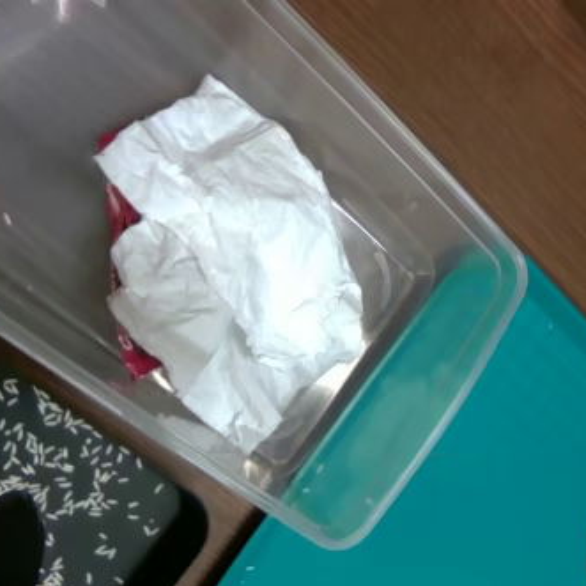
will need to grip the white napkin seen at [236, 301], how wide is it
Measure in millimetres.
about 177 millimetres
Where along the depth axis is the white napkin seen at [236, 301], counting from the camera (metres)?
about 0.305 metres
